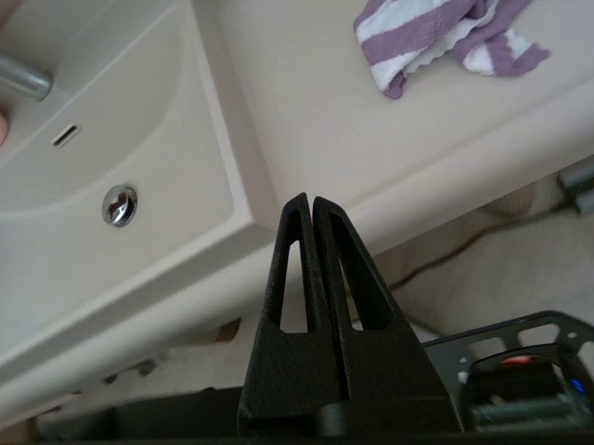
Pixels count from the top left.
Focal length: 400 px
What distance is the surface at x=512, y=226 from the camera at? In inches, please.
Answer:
40.7in
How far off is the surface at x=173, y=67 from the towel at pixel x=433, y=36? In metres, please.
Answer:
0.373m
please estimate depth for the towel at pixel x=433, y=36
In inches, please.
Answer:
13.0in
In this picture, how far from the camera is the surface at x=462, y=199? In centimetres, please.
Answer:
35.5cm
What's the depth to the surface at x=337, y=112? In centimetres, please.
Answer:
41.5cm
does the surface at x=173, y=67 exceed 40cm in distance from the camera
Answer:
Yes
